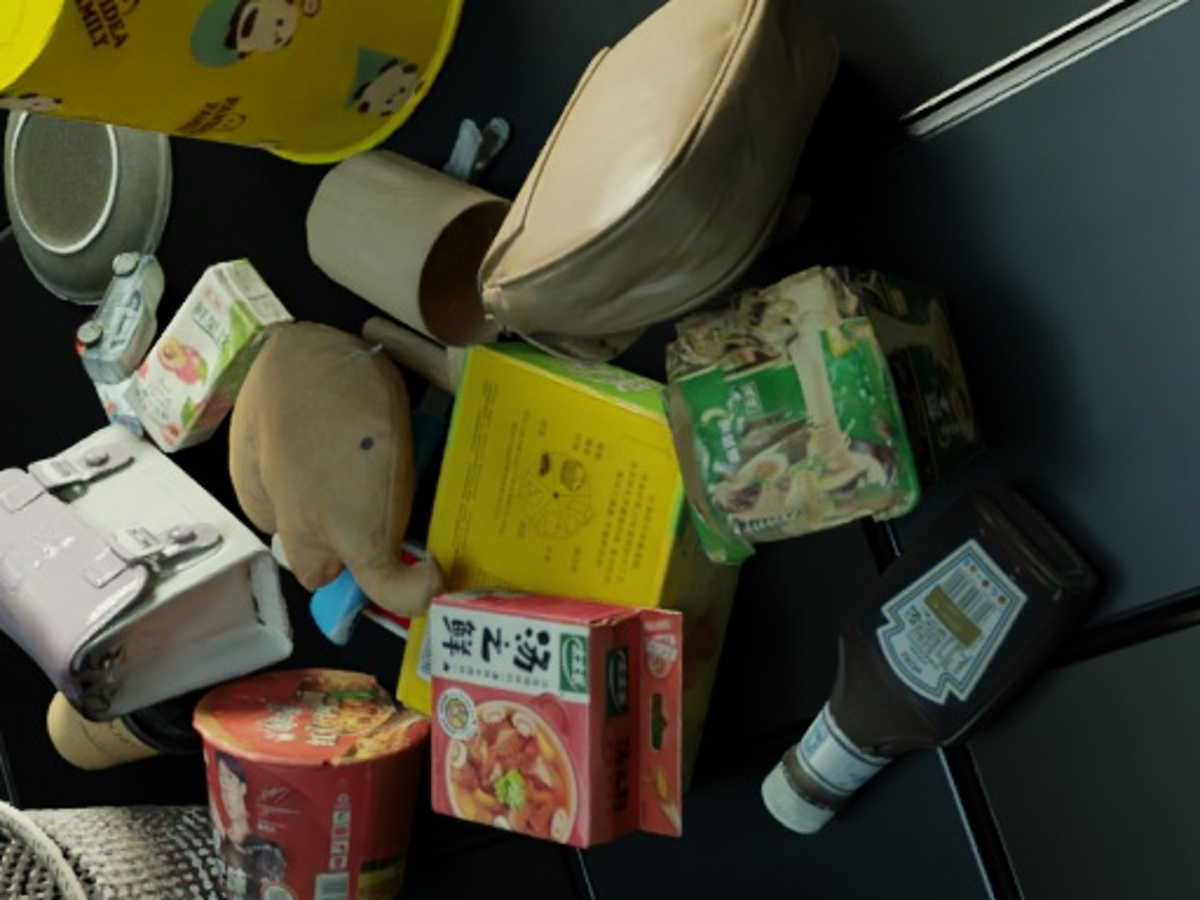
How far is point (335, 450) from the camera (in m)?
1.145
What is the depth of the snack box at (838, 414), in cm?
97.9
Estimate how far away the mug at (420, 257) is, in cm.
118.1
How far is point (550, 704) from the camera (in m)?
1.040
